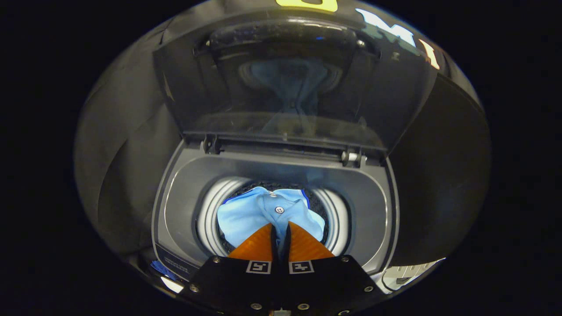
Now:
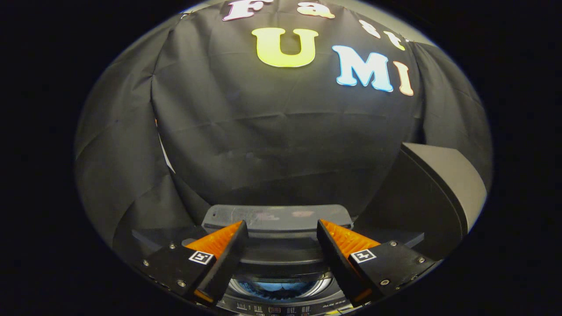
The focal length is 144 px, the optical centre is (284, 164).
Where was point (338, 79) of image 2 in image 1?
[363, 29]
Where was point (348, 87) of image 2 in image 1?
[374, 36]
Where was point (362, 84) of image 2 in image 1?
[388, 40]
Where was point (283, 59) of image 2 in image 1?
[305, 4]
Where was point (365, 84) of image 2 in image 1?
[392, 40]
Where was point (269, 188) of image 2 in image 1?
hidden
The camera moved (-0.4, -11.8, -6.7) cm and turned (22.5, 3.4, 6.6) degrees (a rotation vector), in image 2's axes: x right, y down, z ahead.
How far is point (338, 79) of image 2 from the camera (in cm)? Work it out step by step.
In image 1: (363, 29)
Lens distortion: too large to triangulate
Depth by eye ≈ 57.1 cm
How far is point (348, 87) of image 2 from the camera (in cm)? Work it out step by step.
In image 1: (374, 36)
Lens distortion: too large to triangulate
Depth by eye ≈ 59.2 cm
